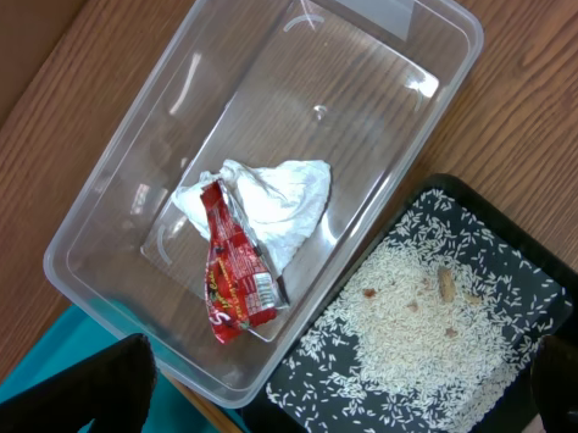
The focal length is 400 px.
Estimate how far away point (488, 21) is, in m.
0.35
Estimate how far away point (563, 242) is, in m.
0.34
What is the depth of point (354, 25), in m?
0.36
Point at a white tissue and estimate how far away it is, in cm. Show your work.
Position in the image: (281, 193)
Edges: (204, 172), (316, 224)
Size in pixels = √((316 - 204)² + (224 - 172)²) = 123 px
Physical size ≈ 11.3 cm
Distance = focal length · physical size / size in pixels = 400 · 11.3 / 123 = 36.7 cm
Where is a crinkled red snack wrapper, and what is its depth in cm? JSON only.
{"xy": [243, 294], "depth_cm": 34.2}
